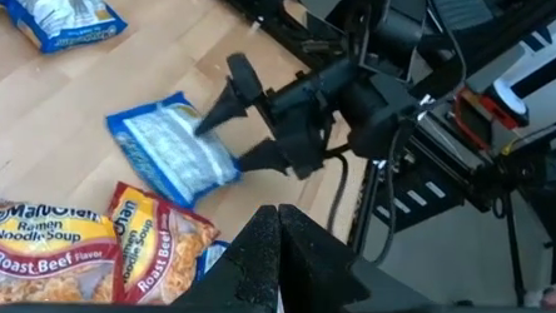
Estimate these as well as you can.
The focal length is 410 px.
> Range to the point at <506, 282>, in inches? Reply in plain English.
The point at <506, 282> appears at a camera distance of 96.8 inches.
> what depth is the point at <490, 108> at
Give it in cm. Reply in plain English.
In this image, the depth of the point at <490, 108> is roughly 302.3 centimetres.
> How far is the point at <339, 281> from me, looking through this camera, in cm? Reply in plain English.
The camera sees the point at <339, 281> at a depth of 6.7 centimetres.
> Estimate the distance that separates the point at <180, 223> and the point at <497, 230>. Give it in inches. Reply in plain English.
A straight line from the point at <180, 223> to the point at <497, 230> would be 109.3 inches long.
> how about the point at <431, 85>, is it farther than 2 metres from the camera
No.
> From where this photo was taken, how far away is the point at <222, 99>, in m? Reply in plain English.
The point at <222, 99> appears at a camera distance of 0.459 metres.
